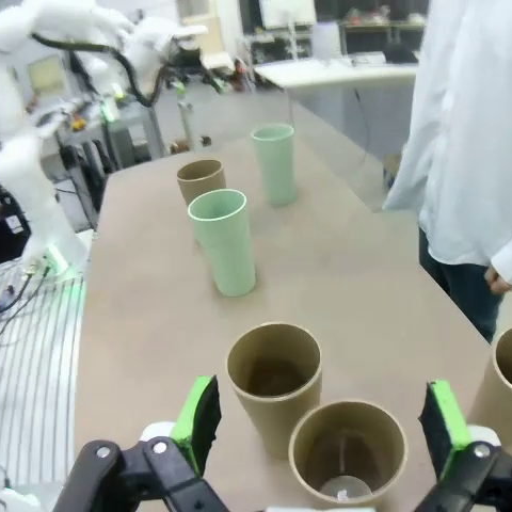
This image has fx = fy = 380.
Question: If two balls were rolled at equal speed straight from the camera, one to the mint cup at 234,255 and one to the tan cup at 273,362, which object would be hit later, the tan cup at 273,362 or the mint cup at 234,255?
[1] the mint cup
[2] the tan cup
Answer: 1

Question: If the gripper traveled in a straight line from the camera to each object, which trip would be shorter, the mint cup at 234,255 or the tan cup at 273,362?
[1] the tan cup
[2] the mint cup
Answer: 1

